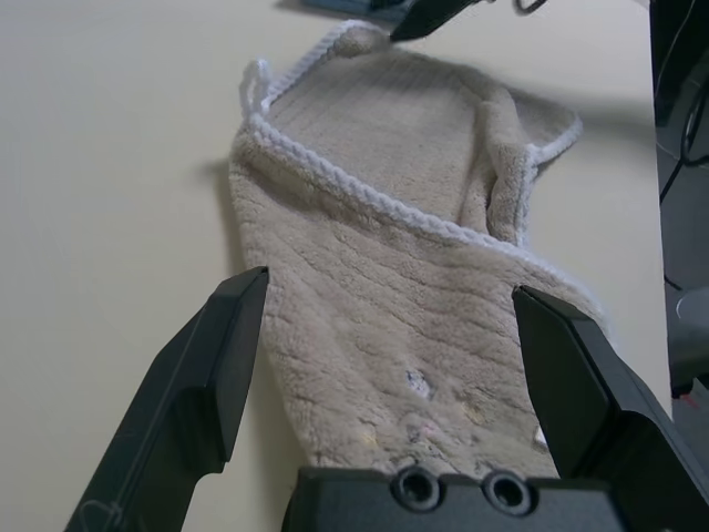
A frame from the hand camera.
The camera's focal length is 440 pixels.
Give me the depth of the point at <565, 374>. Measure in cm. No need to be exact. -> 10cm
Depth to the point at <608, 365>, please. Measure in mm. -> 89mm
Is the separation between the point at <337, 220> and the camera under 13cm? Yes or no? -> No
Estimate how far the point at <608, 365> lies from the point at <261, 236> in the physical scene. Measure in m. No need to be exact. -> 0.22m
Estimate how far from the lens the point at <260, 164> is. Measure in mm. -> 297mm
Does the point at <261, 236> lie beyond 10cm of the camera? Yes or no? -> Yes
